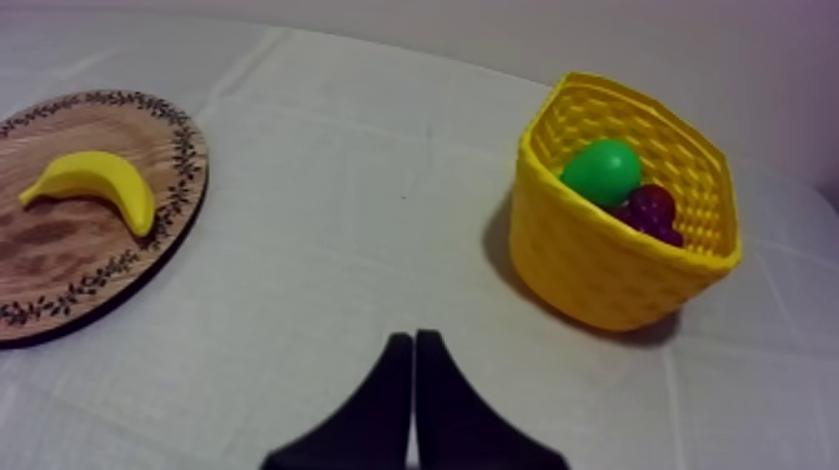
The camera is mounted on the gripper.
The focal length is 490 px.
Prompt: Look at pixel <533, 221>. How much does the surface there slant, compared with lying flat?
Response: Around 79°

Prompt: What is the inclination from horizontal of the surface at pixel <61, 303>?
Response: Around 9°

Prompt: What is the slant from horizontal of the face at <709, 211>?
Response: Around 74°

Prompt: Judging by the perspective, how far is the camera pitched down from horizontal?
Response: Around 45°

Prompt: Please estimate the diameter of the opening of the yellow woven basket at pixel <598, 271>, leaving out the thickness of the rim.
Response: Around 21.6 cm

